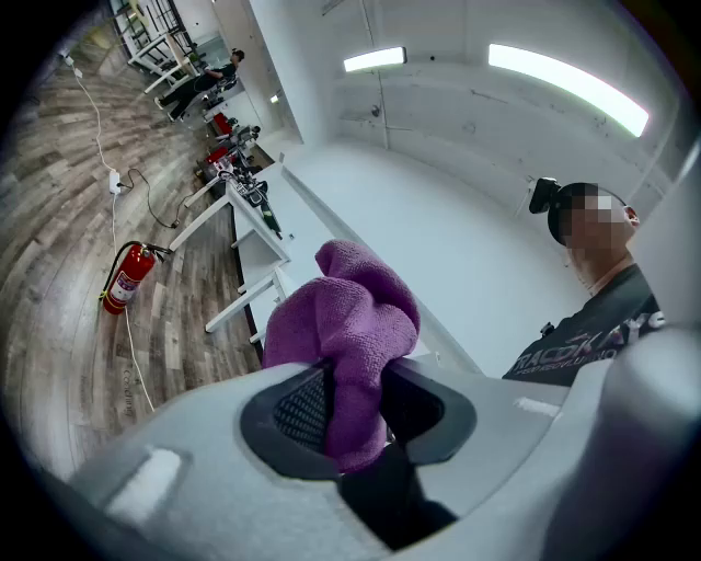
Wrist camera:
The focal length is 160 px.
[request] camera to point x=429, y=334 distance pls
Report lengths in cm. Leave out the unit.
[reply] 119.7
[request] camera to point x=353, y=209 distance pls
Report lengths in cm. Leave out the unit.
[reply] 183.4
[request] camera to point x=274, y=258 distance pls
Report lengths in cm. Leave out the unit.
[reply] 189.7
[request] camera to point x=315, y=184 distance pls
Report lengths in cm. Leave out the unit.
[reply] 226.9
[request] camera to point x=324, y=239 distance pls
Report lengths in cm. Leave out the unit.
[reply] 188.3
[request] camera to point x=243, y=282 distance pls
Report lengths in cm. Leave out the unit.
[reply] 182.6
